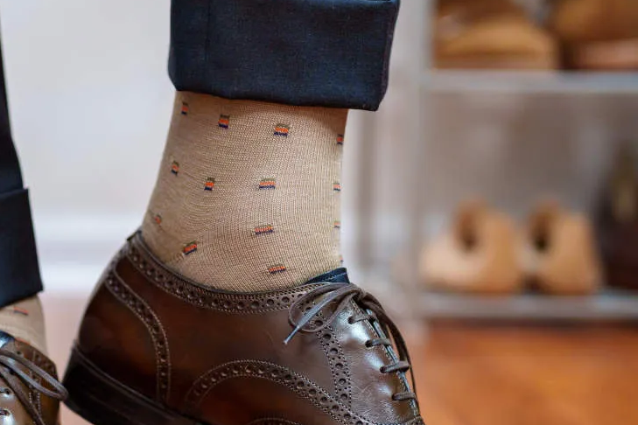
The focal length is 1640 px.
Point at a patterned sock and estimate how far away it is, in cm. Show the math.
Pixel: (248, 193)
Opposite edges: (173, 268), (333, 108)
Span in pixels = √((333 - 173)² + (268 - 108)²) = 226 px
True span ≈ 11.5 cm
Distance = focal length · true span / span in pixels = 1640 · 11.5 / 226 = 83.5 cm
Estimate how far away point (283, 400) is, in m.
0.814
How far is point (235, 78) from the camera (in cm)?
80.3
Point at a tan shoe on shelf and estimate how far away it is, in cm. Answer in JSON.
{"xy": [486, 25], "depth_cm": 152.9}
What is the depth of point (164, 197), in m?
0.873
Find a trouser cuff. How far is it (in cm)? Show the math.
Pixel: (279, 45)
Opposite edges: (172, 34), (387, 56)
Span in pixels = √((387 - 172)² + (56 - 34)²) = 216 px
True span ≈ 10.5 cm
Distance = focal length · true span / span in pixels = 1640 · 10.5 / 216 = 79.7 cm
